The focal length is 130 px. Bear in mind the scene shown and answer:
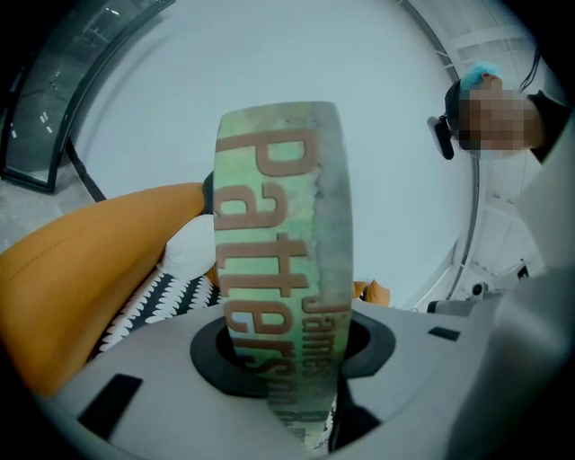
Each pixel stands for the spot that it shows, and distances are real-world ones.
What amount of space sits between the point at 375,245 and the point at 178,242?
0.920 metres

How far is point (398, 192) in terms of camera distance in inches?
25.63

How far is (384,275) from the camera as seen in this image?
0.903 meters

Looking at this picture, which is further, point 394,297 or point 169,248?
point 394,297

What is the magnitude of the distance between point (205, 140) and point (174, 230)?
38.7 cm

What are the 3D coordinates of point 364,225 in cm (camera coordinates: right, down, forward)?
(40.2, -1.9, 68.1)

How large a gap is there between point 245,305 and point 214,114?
618mm

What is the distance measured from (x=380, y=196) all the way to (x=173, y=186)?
857mm

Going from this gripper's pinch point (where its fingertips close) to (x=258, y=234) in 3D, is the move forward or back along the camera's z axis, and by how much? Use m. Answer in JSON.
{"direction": "back", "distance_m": 0.056}

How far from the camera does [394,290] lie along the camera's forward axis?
3.511 ft

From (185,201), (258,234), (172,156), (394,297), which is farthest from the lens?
(394,297)

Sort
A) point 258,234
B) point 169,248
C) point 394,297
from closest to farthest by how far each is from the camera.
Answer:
point 258,234 → point 169,248 → point 394,297

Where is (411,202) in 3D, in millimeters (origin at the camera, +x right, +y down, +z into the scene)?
(794, -176, 700)

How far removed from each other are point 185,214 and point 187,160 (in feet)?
1.027

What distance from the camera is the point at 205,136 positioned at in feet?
1.299

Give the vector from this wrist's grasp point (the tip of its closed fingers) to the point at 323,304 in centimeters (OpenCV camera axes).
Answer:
(0.7, -2.1, -5.6)

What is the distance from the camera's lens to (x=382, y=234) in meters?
0.733

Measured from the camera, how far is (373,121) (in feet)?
1.594

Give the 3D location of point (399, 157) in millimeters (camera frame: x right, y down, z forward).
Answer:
(600, -396, 573)

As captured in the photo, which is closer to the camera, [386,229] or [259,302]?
[259,302]

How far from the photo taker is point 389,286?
998 mm

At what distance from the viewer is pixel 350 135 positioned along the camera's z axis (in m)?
0.498

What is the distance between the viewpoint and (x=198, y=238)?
27.2 cm

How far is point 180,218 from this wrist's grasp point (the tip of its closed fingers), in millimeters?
289

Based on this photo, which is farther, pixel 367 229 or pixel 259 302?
pixel 367 229

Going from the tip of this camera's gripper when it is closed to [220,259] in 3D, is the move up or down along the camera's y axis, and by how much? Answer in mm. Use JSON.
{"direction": "up", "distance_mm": 40}

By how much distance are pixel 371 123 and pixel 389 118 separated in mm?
145
